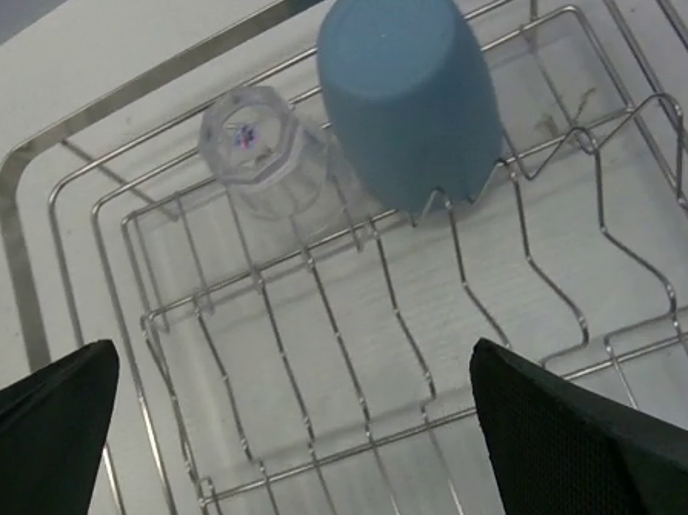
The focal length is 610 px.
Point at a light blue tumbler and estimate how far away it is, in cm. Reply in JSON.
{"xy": [407, 91], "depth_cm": 21.6}
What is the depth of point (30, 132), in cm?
43.4
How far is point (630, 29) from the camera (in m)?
0.32
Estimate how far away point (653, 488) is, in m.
0.07
